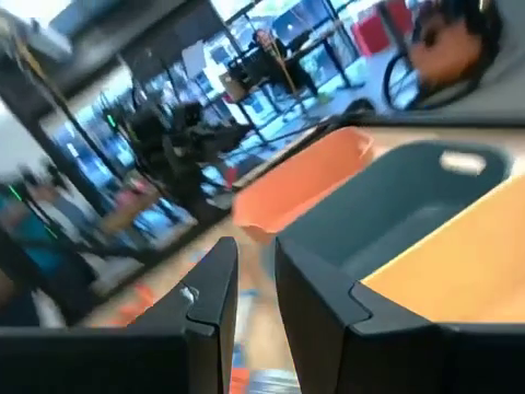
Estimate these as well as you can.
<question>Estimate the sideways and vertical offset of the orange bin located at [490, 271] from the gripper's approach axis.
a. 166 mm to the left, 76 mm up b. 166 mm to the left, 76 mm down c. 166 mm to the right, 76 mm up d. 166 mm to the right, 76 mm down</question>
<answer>d</answer>
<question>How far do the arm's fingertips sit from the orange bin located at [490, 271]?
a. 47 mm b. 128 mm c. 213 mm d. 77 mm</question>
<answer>c</answer>
